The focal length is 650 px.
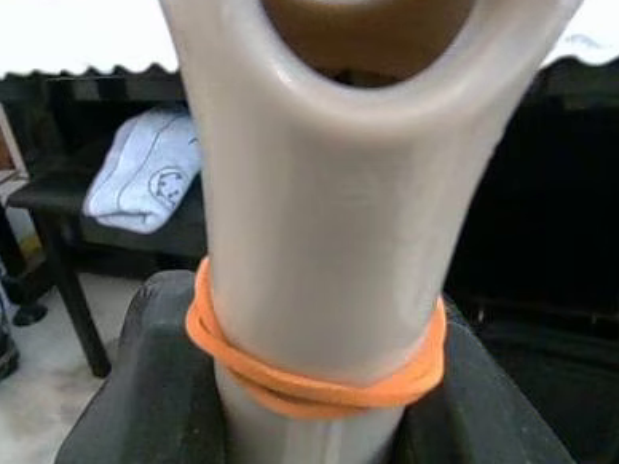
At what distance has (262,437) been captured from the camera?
0.066 meters

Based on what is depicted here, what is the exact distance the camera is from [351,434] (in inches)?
2.54

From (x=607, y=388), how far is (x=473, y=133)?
3.066 feet

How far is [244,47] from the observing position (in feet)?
0.179

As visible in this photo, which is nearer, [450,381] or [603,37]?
[450,381]

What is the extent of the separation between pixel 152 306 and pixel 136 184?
90.9 cm

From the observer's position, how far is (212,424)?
0.064m

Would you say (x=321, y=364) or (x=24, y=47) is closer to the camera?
(x=321, y=364)

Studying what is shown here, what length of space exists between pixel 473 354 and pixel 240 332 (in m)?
0.030

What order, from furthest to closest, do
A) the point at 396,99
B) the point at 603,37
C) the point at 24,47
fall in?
the point at 24,47 > the point at 603,37 > the point at 396,99

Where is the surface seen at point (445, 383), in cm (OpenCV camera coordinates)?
(1.4, 1.6, 7.0)

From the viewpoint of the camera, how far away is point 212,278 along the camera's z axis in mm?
61

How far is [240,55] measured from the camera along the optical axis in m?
0.055

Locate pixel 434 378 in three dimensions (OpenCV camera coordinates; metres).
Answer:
(0.012, 0.014, 0.064)

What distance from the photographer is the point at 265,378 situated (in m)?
0.060

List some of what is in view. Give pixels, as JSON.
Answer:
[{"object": "orange rubber band", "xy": [332, 394]}]

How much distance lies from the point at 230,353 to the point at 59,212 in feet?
3.511

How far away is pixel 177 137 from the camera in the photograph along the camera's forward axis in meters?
1.000
